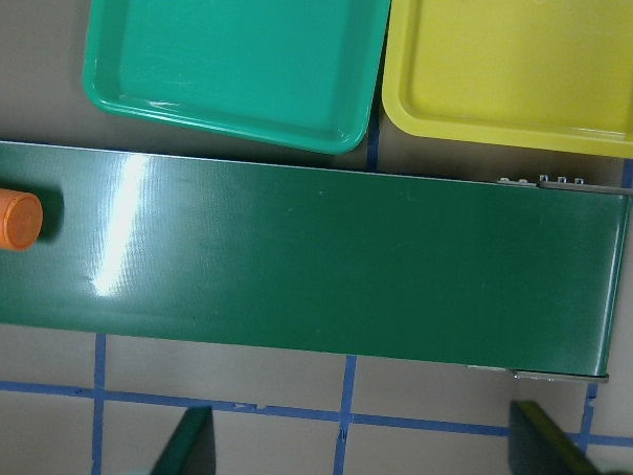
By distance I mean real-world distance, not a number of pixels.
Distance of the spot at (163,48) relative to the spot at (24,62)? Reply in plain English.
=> About 5.2 inches apart.
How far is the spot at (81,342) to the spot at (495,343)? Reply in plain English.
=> Best guess: 15.2 inches.
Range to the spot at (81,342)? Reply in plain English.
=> Depth: 18.9 inches.
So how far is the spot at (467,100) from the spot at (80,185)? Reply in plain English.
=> My estimate is 13.4 inches.
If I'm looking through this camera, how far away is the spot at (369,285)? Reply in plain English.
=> That's 15.5 inches.
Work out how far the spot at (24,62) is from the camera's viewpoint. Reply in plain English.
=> It's about 17.7 inches away.
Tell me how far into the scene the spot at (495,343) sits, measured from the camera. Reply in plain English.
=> I'd say 15.5 inches.
